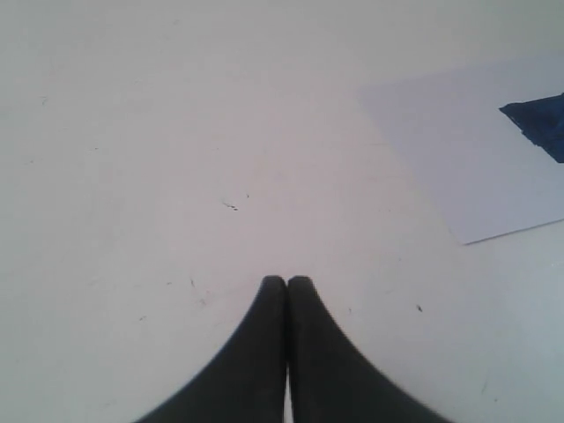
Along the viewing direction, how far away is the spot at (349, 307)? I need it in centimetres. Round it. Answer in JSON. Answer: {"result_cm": 26}
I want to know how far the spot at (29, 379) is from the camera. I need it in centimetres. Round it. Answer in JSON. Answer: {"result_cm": 24}
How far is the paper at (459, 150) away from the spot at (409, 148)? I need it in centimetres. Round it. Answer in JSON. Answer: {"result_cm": 4}
